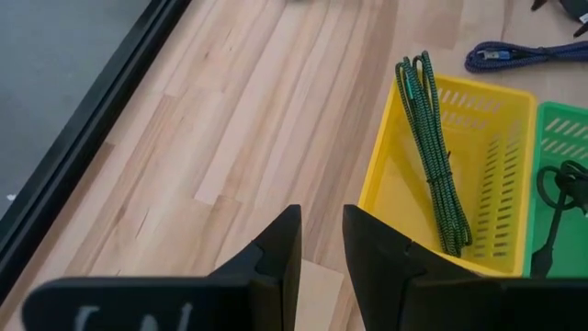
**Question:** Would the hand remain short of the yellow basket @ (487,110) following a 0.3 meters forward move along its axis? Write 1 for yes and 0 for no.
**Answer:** 0

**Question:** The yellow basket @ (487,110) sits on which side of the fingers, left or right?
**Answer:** My answer: right.

